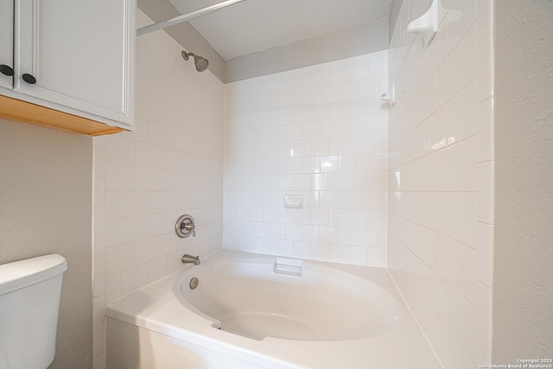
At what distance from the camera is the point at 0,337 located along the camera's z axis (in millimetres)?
531

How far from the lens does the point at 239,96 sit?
1.83 metres

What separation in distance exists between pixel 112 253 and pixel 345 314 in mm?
1386

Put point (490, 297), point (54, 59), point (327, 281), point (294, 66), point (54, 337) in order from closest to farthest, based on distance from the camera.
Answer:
point (490, 297)
point (54, 59)
point (54, 337)
point (327, 281)
point (294, 66)

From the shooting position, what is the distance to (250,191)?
5.85 ft

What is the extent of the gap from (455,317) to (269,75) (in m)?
1.88

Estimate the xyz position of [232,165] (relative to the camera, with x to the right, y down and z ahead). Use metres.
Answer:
(-0.42, -0.18, 1.85)

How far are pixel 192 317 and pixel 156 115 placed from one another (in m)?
1.13

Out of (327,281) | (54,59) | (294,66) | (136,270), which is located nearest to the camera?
(54,59)

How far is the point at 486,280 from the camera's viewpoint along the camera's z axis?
42 cm

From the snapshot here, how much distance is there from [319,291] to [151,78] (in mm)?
1775

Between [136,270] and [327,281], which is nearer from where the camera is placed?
[136,270]

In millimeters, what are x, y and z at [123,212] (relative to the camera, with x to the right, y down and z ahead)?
(-795, 143, 1007)

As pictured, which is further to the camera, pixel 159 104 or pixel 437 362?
pixel 159 104

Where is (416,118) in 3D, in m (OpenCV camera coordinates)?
(0.63, -0.30, 0.87)

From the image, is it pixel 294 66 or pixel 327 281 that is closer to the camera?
pixel 327 281

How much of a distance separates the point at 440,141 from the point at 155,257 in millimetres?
1513

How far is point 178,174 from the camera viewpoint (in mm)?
1360

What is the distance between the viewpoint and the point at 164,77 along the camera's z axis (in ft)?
4.06

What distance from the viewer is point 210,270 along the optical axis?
4.91 ft

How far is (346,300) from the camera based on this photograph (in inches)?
51.1

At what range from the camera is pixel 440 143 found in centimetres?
64

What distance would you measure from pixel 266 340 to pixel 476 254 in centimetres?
72
